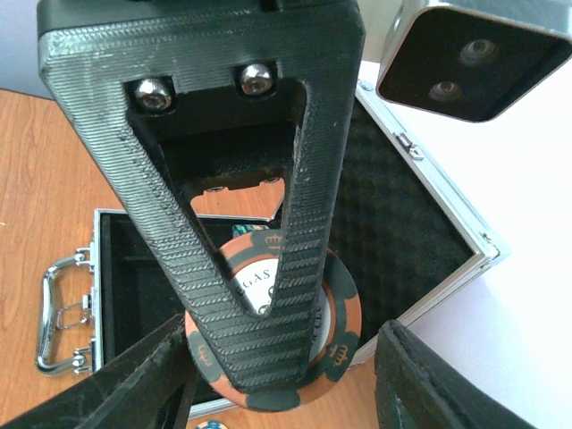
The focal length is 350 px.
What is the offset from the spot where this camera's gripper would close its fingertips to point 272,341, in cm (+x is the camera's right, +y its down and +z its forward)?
(-0.4, -0.5, -2.2)

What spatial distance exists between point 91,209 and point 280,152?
348 millimetres

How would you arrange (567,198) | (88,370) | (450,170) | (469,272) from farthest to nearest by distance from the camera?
1. (450,170)
2. (567,198)
3. (88,370)
4. (469,272)

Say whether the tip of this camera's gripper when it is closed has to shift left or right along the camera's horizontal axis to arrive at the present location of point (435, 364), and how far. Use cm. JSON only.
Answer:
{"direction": "right", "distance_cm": 2.8}

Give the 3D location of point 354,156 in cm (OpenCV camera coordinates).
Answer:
(6.5, -5.3, 33.2)

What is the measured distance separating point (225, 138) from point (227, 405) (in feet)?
0.878

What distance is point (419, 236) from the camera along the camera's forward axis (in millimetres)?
264

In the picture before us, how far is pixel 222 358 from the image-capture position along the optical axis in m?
0.073

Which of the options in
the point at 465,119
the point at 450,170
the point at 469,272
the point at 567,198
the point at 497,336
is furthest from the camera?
the point at 450,170

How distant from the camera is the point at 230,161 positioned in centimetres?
10.8

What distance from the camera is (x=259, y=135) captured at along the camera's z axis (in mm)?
107

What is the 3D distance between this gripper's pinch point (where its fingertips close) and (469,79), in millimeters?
92

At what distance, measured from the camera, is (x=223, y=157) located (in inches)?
4.25

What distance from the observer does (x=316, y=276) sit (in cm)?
7.6

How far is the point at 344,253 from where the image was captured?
0.347 m

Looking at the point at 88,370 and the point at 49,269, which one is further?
the point at 49,269

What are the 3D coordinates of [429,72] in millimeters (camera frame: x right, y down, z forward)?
(44, -43, 107)

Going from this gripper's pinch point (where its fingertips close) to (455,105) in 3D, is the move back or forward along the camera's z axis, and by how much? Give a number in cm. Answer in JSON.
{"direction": "forward", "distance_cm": 2.4}

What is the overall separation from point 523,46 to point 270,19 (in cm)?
6.7

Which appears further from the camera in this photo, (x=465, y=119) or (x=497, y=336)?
(x=497, y=336)

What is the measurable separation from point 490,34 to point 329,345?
0.087 meters

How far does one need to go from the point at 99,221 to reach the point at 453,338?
1.261ft

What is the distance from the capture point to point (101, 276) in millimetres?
306

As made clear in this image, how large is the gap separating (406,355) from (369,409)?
0.363m

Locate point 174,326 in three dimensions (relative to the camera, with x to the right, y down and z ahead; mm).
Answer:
(-27, 27, 83)

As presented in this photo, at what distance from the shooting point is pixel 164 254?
0.074 metres

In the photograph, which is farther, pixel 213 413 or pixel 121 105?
pixel 213 413
